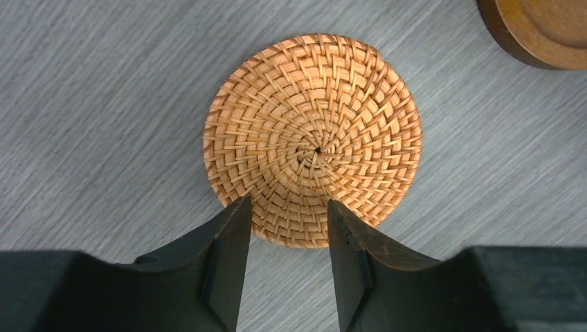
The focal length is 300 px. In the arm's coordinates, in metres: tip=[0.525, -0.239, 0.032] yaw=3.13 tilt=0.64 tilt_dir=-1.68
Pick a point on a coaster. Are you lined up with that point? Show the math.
Coaster: pixel (312, 135)
Where the gripper would land if it went straight down: (288, 203)
Gap right in the picture ≈ 0.012 m
Gap up in the picture ≈ 0.035 m
Picture right, in the arm's axes = (cos(yaw), sin(yaw)) = (cos(3.13), sin(3.13)) = (-1.000, 0.012)
Picture up, in the arm's axes = (-sin(yaw), cos(yaw)) = (-0.012, -1.000)
Move = gap right · picture right + gap up · picture up = 0.012 · (-1.000, 0.012) + 0.035 · (-0.012, -1.000) = (-0.012, -0.035) m
New position = tip + move = (0.525, -0.239) + (-0.012, -0.035) = (0.513, -0.274) m
Length of the move = √((-0.012)² + (-0.035)²) = 0.037 m
Lined up (within 0.02 m)? 0.037 ≥ 0.02, so no
